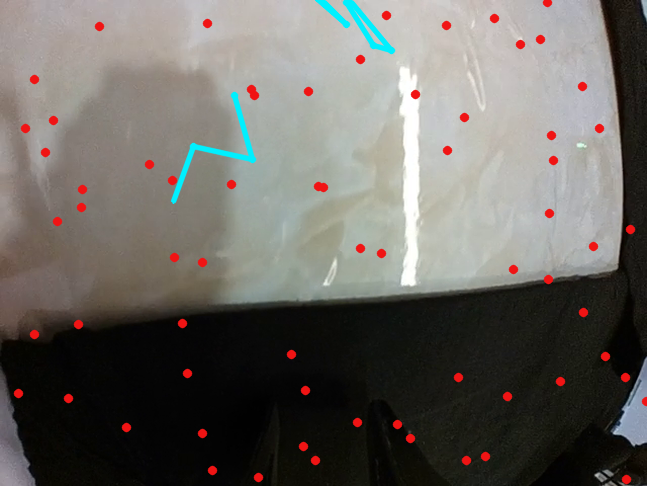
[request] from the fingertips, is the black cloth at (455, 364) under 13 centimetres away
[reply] yes
